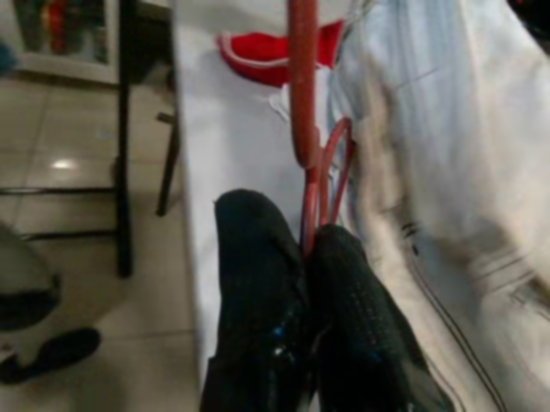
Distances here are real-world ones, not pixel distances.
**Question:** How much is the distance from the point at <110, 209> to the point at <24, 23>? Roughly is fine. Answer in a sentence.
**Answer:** The distance is about 607 mm.

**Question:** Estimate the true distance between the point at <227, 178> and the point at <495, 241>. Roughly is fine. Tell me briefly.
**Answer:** Around 167 mm.

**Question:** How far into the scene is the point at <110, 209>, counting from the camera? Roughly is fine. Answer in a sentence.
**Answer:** The point at <110, 209> sits about 933 mm away.

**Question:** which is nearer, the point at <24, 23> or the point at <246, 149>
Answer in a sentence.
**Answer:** Pretty sure it's the point at <246, 149>.

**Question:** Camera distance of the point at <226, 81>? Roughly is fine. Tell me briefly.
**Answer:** Around 318 mm.

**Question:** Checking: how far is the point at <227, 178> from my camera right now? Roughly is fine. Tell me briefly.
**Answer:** Looks like 253 mm.

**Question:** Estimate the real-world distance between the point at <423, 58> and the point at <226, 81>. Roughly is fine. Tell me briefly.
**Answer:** Straight line: 177 mm.

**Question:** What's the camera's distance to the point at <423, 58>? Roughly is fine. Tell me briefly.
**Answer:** Around 200 mm.

